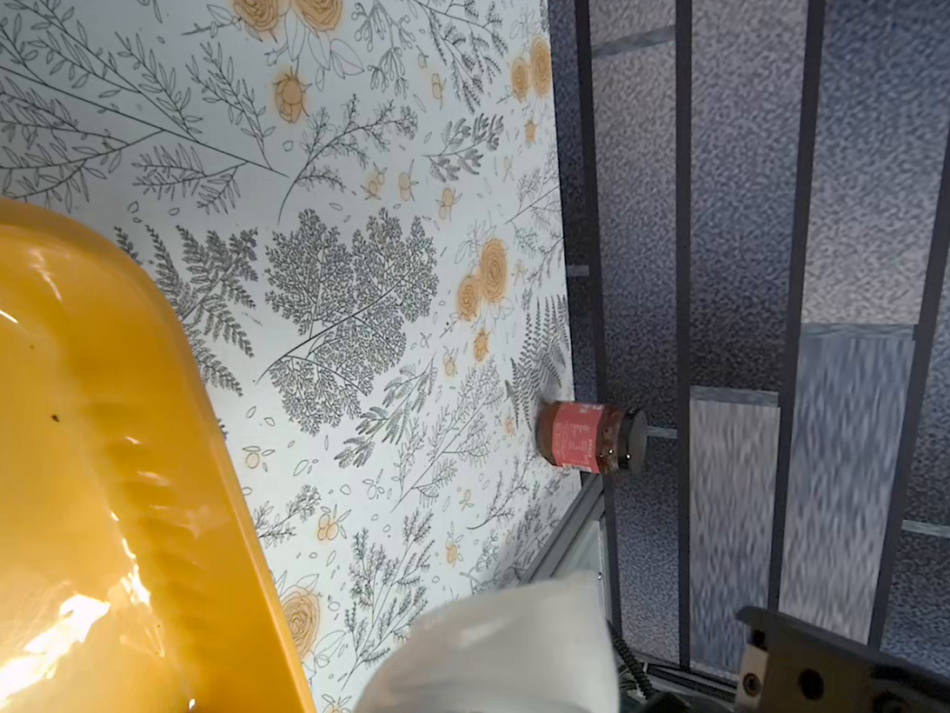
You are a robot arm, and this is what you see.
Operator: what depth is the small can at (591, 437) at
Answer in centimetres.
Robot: 49.9cm
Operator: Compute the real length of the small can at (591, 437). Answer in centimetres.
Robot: 9.3cm
